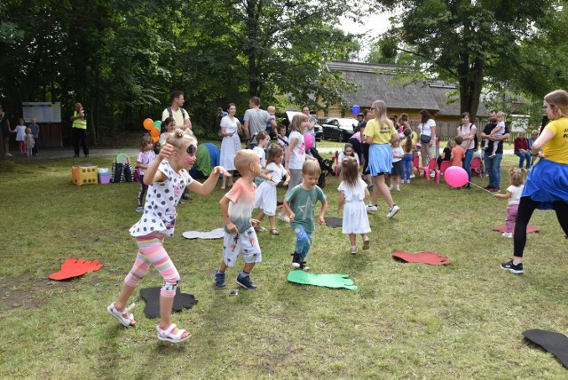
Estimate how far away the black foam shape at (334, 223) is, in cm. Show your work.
Edge pixels: (325, 222), (342, 222)
True size ≈ 30.8 cm
Size in pixels = 342 - 325 = 17 px
Focal length ≈ 440 px
Distance from the camera = focal length * true size / size in pixels = 440 * 30.8 / 17 = 797.2 cm
